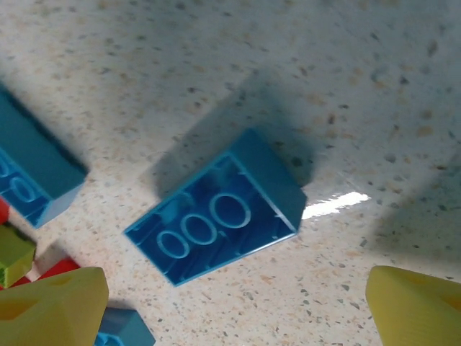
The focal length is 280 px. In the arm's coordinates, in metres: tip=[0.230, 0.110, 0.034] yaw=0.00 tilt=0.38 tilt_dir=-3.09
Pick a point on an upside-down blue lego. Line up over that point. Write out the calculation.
Upside-down blue lego: at (217, 210)
Spot straight below the gripper: (260, 231)
Offset right in the image ≈ -0.009 m
Offset up in the image ≈ 0.022 m
Image right, in the arm's axes = (cos(yaw), sin(yaw)) = (cos(0.00), sin(0.00)) = (1.000, 0.000)
Image up, in the arm's axes = (-sin(yaw), cos(yaw)) = (0.000, 1.000)
Move = offset right × image right + offset up × image up = -0.009 × (1.000, 0.000) + 0.022 × (0.000, 1.000) = (-0.009, 0.022) m
Goal = tip + move = (0.230, 0.110) + (-0.009, 0.022) = (0.221, 0.132) m
Distance to move = √((-0.009)² + 0.022²) = 0.024 m
Lined up before the move (within 0.02 m)? 0.024 ≥ 0.02, so no
